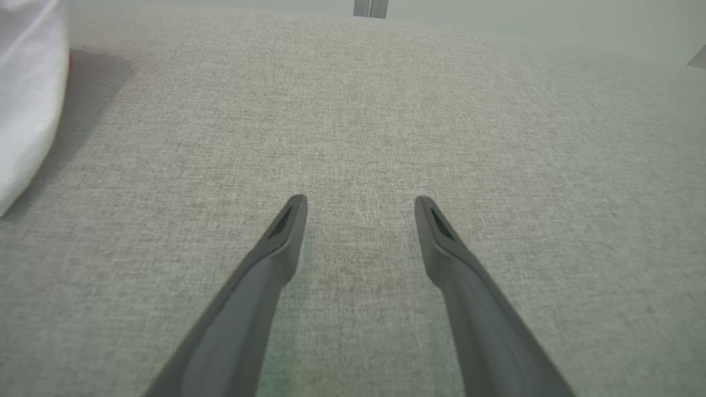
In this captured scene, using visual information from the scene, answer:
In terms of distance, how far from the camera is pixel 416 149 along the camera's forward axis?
0.491 ft

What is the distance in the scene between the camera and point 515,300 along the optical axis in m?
0.106

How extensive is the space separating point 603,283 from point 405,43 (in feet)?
0.744

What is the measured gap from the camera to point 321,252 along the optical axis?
110mm

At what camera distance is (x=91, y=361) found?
0.082 m

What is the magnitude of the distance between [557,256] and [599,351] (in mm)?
39

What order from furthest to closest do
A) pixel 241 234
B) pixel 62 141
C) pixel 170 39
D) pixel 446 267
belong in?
1. pixel 170 39
2. pixel 62 141
3. pixel 241 234
4. pixel 446 267

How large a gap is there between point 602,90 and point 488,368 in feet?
0.911

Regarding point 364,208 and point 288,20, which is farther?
point 288,20

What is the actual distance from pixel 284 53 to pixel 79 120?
0.137 meters

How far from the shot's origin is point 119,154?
0.130 m

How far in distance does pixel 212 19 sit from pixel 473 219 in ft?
0.942

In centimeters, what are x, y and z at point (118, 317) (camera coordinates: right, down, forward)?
(-8.1, 4.4, 9.0)

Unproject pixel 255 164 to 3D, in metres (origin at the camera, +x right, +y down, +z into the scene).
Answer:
(-0.048, -0.013, 0.133)

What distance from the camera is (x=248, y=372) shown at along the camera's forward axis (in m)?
0.062

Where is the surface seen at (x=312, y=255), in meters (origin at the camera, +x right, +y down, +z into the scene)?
(-0.016, 0.026, 0.109)

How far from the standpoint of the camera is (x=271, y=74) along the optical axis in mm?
185

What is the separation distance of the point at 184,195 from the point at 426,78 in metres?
0.176

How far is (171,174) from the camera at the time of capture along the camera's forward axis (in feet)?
0.412

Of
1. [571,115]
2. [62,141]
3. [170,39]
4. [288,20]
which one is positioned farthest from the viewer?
[288,20]

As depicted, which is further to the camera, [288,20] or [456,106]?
[288,20]

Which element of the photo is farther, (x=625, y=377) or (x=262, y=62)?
(x=262, y=62)

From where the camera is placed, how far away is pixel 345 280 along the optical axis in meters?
0.105
